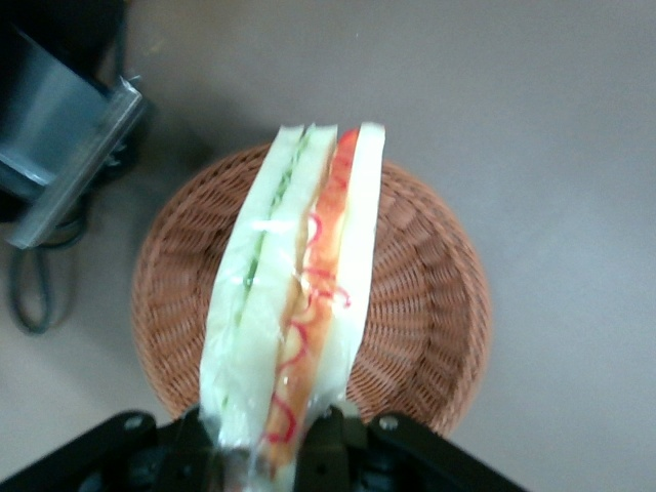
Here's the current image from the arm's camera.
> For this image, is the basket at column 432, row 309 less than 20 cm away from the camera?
no
